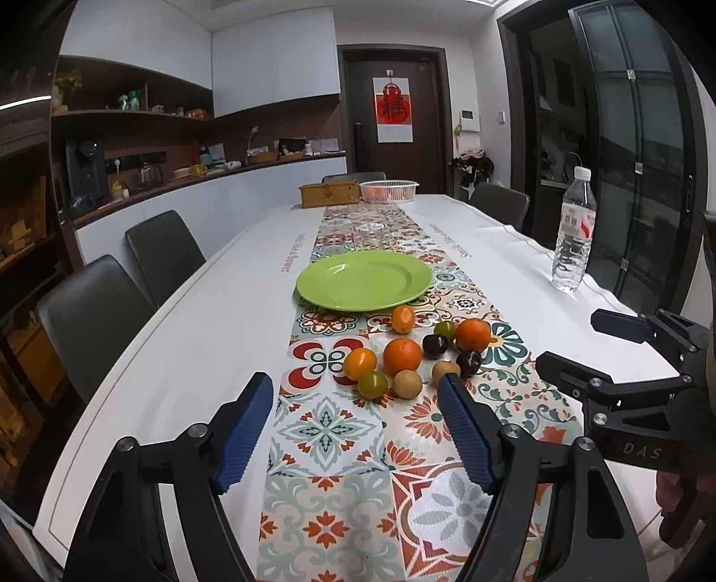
Question: Tell which is farther away: the surface at [340, 267] or the surface at [513, 134].
Answer: surface at [513, 134]

Question: Is the surface at [345, 178] or the surface at [339, 170] the nearer one?
Answer: surface at [345, 178]

Question: Not the pixel distance, the real one: how far is the surface at [575, 357] from the surface at [339, 170]? In mm, please. Digits only.
Answer: 2051

Question: Estimate how far from the lens the surface at [358, 406] is. In mm, please. Digits only.
Answer: 247

Question: How much extra distance from the camera does the surface at [433, 266] have compared with the surface at [575, 357]? In mm, please. Digits only.
Answer: 252

Question: Using depth, how far is the surface at [340, 267] from the surface at [433, 266]? In mm, please. Digits only.
Answer: 178

Question: Checking: how far is the surface at [345, 178] from the surface at [358, 406]? In mm, please. Digits only.
Answer: 1387

